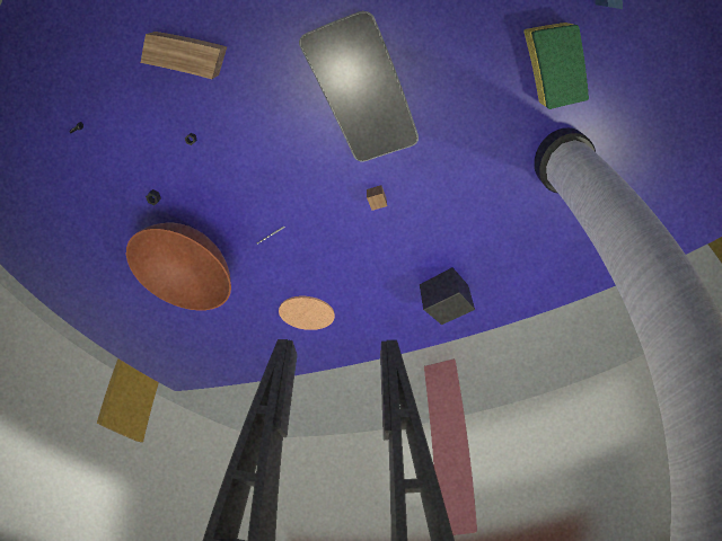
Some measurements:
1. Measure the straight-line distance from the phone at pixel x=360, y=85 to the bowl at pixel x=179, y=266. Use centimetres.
40.4 centimetres.
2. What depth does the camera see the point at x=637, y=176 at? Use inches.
13.0 inches.
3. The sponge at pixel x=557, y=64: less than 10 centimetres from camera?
Nope.
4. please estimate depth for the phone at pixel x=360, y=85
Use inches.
10.7 inches.
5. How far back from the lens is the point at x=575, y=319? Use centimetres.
219.4 centimetres.
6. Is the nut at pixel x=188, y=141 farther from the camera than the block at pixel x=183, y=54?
Yep.
